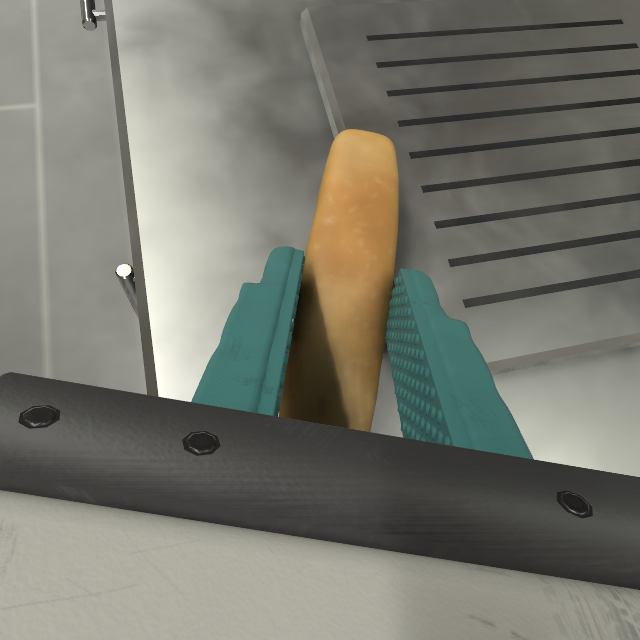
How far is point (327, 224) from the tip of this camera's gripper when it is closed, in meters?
0.026

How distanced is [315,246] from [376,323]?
0.036 m

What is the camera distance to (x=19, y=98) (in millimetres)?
1349

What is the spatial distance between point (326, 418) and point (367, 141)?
0.114 m

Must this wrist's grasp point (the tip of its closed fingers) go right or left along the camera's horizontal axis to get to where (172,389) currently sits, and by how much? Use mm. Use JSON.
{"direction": "left", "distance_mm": 68}

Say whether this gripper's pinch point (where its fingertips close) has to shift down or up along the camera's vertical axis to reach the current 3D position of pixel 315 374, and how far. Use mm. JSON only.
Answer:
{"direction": "down", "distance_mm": 28}

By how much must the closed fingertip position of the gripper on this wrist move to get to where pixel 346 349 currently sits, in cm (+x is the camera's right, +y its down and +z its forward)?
(0.0, 2.0, -1.3)

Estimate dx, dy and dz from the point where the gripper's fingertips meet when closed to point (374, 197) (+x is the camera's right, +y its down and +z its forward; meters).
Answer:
(0.011, -0.036, 0.012)

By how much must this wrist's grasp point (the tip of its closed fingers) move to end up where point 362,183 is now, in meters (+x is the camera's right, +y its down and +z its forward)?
(0.007, -0.041, 0.015)

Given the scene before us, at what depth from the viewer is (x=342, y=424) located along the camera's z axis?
6.43 inches

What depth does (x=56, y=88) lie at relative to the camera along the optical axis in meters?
1.375

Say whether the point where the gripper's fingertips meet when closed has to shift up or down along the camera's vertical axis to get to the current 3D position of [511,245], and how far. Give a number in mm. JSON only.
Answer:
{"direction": "up", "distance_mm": 23}

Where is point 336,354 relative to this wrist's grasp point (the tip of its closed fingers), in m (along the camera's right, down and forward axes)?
(-0.004, 0.022, -0.014)

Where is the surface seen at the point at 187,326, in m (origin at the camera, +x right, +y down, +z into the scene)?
(-0.056, 0.003, 0.221)

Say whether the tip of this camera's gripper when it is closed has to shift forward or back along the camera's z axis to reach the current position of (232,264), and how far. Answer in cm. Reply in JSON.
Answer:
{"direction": "forward", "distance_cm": 5.0}

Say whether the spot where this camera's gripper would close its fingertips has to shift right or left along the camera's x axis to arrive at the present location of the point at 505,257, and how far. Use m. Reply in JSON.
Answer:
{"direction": "right", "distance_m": 0.074}

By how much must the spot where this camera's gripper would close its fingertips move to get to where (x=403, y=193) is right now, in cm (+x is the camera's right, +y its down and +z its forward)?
(3.0, -4.8, 5.9)

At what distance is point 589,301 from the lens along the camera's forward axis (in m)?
0.232

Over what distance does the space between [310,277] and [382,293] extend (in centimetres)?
2.6

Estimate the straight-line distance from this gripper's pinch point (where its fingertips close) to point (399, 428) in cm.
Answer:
6.6
